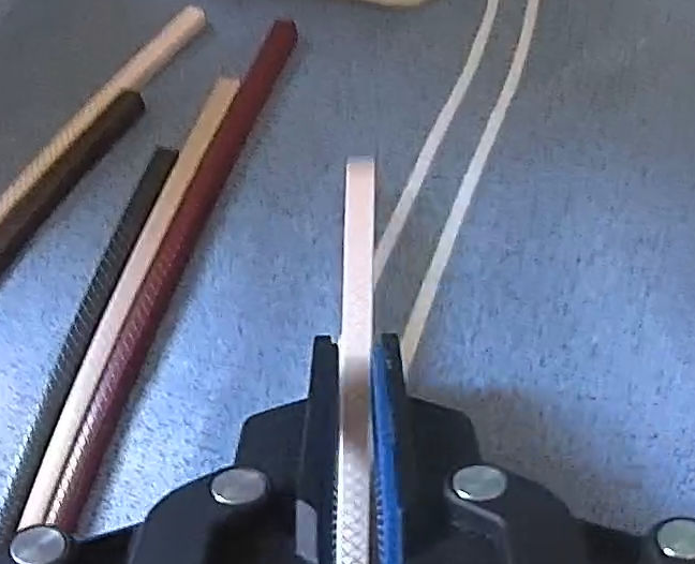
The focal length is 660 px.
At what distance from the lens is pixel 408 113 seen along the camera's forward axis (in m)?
0.179

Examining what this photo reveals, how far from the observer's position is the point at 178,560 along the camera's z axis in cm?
6.7

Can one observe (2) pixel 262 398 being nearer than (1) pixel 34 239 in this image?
Yes

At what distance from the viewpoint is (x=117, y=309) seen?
0.151 m

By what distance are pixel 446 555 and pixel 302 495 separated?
0.79 inches

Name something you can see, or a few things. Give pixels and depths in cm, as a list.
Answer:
- white chopstick [356, 265]: 15.4 cm

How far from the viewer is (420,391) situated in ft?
0.461

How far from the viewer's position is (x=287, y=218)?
0.165 meters

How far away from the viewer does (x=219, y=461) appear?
0.135 metres

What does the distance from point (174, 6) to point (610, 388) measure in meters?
0.187

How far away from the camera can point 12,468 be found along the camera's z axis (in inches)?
5.31

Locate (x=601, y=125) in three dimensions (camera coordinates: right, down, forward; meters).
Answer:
(0.070, -0.041, 0.168)

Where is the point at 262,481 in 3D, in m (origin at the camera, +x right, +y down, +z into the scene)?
(-0.011, 0.026, 0.081)

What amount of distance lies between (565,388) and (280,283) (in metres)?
0.070

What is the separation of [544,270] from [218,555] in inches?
4.22

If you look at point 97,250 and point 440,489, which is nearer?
point 440,489

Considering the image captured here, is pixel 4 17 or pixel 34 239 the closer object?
pixel 34 239

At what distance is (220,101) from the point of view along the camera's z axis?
17.9 centimetres
